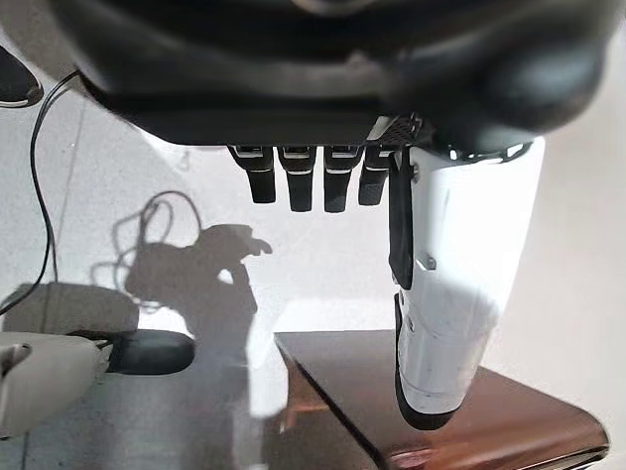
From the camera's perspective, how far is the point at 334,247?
54.6 centimetres

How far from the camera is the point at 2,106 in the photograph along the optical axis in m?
0.409

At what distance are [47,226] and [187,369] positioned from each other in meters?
0.256

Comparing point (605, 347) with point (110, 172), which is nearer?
point (110, 172)

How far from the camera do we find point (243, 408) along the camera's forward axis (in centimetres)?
46.5

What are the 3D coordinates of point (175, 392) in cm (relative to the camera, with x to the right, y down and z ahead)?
(-18.6, 21.2, 44.0)

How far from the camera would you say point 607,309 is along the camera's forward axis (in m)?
0.711

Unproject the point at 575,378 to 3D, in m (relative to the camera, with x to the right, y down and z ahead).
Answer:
(0.543, 0.296, 0.650)

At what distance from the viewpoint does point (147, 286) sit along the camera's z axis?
44.1cm

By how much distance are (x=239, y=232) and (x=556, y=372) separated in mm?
682

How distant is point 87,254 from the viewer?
421 mm

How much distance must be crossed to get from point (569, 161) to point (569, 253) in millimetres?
218

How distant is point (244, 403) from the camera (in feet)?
1.528

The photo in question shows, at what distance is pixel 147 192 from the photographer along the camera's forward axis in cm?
45.6

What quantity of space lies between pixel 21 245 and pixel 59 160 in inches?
4.55

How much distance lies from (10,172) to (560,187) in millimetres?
987

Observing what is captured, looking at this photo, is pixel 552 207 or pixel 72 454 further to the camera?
pixel 552 207

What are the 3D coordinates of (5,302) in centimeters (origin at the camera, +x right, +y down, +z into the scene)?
(-36.2, 8.0, 38.6)

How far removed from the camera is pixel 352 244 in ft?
1.832

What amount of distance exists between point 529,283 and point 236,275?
23.18 inches
